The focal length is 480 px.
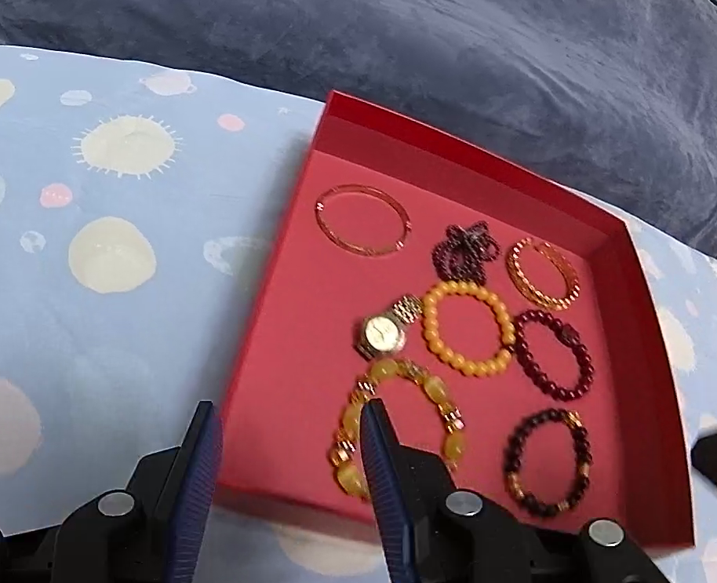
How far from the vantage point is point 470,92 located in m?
0.753

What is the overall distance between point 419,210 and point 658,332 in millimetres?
180

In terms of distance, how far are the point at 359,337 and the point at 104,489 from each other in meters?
0.141

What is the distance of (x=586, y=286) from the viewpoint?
1.119ft

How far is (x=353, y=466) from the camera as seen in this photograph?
19.9 cm

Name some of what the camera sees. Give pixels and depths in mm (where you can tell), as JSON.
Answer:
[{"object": "orange bead bracelet", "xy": [469, 330]}, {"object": "gold wristwatch", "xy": [387, 330], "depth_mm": 238}, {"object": "bunched dark purple bead strand", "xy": [465, 252]}, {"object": "thin rose-gold bangle", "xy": [363, 220]}, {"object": "dark red bead bracelet", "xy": [555, 354]}, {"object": "gold open cuff", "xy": [544, 271], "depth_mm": 331}]

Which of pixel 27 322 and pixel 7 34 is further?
pixel 7 34

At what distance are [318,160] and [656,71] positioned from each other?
1.156 metres

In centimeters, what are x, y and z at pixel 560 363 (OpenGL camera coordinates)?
(12.9, -4.5, -28.5)

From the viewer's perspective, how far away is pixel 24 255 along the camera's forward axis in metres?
0.201

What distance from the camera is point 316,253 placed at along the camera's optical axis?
26.6 cm

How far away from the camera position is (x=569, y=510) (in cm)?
22.4

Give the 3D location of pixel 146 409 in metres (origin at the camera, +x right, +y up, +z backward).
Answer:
(-0.088, -0.050, -0.185)

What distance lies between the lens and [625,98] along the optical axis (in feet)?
2.825

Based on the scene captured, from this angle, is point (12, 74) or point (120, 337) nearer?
point (120, 337)

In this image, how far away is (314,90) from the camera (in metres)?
0.726

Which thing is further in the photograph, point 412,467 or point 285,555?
point 285,555

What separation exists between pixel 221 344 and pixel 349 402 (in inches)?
2.56
